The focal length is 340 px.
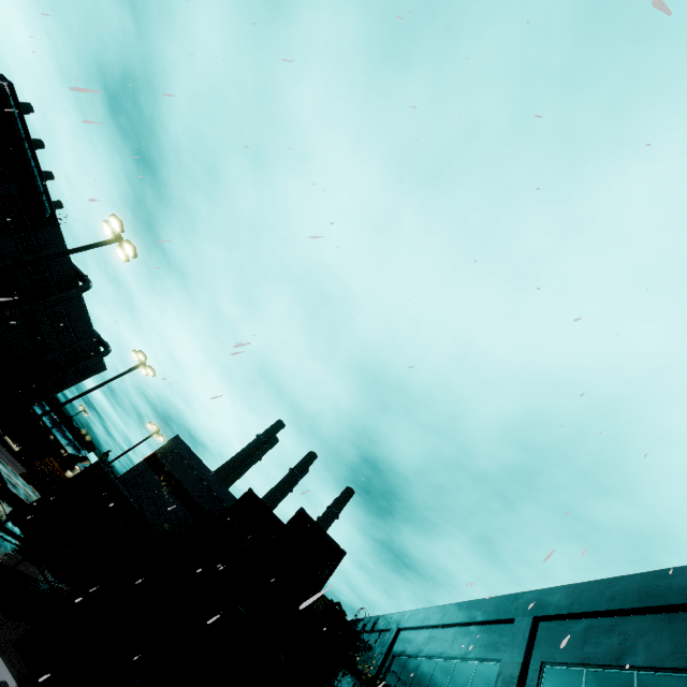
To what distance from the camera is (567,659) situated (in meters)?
9.77

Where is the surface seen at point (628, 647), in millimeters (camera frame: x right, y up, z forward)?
(7150, -7634, 8617)

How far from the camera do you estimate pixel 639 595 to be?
9094 millimetres

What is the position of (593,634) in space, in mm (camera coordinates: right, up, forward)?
(7010, -8186, 9648)

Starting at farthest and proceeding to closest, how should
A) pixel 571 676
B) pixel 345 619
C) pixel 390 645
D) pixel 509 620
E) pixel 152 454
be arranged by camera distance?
pixel 152 454, pixel 345 619, pixel 390 645, pixel 509 620, pixel 571 676

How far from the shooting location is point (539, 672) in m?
10.2

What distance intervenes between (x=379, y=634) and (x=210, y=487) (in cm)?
1794

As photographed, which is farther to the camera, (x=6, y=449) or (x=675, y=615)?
(x=6, y=449)

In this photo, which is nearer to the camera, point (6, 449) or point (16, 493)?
point (16, 493)

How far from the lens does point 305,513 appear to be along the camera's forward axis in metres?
14.1

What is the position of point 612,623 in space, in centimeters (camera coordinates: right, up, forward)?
(737, -766, 941)

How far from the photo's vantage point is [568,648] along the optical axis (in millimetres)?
9977

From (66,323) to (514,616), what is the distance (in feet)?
187

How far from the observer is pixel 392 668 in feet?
58.0

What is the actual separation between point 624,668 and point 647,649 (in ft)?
2.56

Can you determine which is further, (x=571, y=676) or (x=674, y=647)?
(x=571, y=676)

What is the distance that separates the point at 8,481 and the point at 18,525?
2.58 metres

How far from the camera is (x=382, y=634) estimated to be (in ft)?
69.3

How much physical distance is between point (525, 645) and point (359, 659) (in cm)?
1525

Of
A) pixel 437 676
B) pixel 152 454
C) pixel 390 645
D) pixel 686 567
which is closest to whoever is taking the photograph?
pixel 686 567

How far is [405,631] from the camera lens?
1900 centimetres

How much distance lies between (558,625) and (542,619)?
71 cm

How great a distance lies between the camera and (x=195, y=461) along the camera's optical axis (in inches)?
1265
